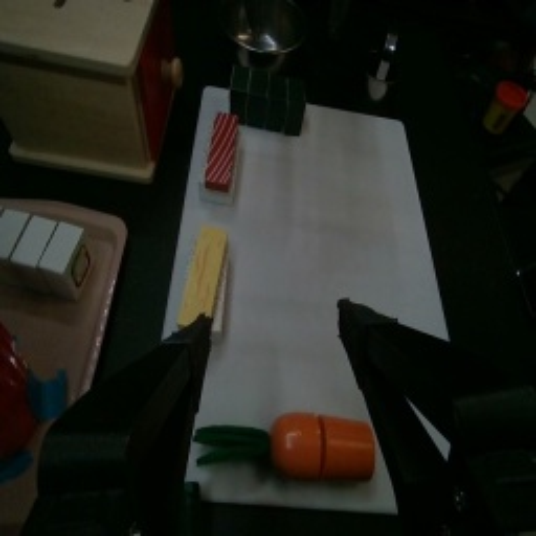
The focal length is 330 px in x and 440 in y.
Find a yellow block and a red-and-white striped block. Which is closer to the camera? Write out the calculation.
Yellow block: at (202, 287), depth ≈ 26.3 cm
Red-and-white striped block: at (218, 172), depth ≈ 31.5 cm
Depths: 26.3 < 31.5
Closer: yellow block
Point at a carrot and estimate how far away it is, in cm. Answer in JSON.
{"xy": [298, 444], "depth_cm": 22.9}
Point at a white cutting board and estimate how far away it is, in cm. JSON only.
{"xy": [325, 214], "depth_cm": 35.0}
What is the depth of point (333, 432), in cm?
23.5
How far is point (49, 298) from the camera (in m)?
0.27
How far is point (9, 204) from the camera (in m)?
0.30
